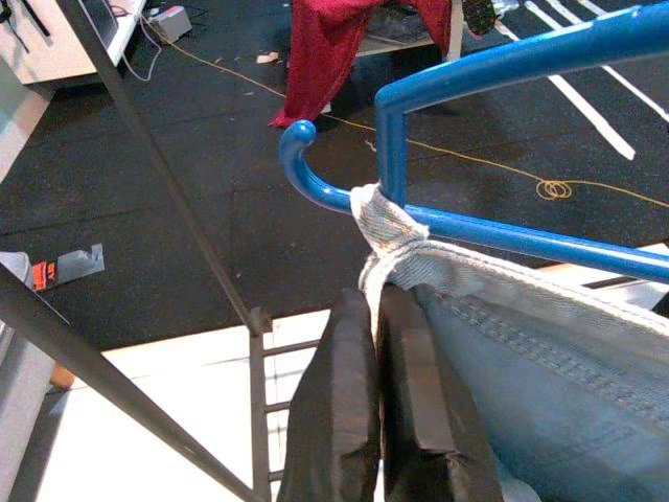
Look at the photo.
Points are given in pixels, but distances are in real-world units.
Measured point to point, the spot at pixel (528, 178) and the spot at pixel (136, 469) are 1.138 m apart.
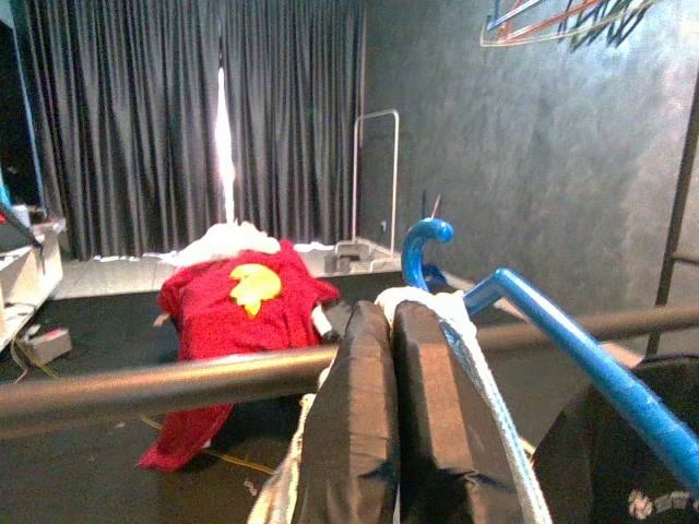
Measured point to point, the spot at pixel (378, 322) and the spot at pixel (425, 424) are 0.026 m apart.
